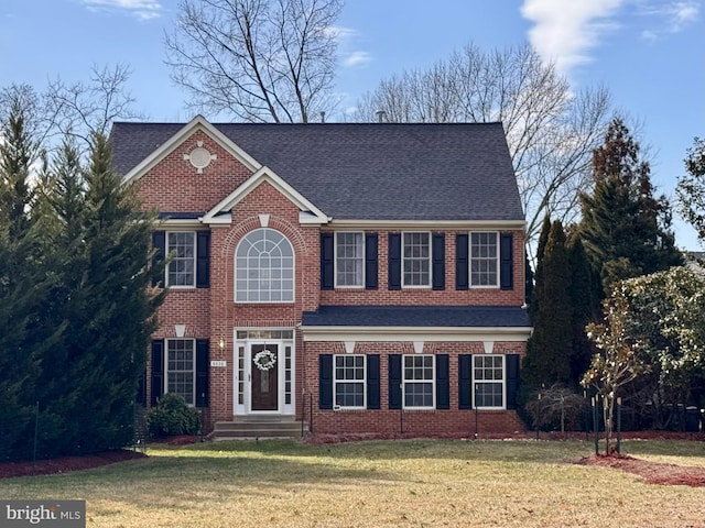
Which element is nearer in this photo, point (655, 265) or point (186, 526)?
point (186, 526)

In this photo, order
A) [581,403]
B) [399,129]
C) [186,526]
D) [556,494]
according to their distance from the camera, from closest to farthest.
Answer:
[186,526]
[556,494]
[581,403]
[399,129]

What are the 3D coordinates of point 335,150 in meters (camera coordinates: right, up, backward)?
(-0.53, 3.54, -33.84)

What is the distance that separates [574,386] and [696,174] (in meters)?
8.81

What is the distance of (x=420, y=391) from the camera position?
29922 mm

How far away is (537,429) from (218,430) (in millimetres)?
8384

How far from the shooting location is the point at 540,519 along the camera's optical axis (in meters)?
14.3

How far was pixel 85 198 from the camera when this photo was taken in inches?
938

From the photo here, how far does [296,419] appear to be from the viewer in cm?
2981

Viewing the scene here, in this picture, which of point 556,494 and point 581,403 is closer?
point 556,494

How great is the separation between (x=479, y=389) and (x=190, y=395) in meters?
8.04

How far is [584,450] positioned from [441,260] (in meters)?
8.09

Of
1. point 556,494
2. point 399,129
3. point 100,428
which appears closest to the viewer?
point 556,494

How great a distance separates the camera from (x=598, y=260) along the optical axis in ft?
104

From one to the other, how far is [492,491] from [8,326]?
1009 centimetres

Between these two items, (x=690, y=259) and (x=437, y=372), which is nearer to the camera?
(x=690, y=259)

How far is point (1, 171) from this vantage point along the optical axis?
22.3 m

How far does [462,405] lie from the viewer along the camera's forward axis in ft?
97.8

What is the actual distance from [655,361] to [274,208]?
1104 centimetres

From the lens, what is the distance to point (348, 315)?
30266 millimetres

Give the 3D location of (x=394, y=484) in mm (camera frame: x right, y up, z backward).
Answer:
(708, -3689, -18219)

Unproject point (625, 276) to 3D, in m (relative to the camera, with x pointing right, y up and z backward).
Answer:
(7.56, -0.35, -30.25)

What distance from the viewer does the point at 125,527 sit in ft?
45.1
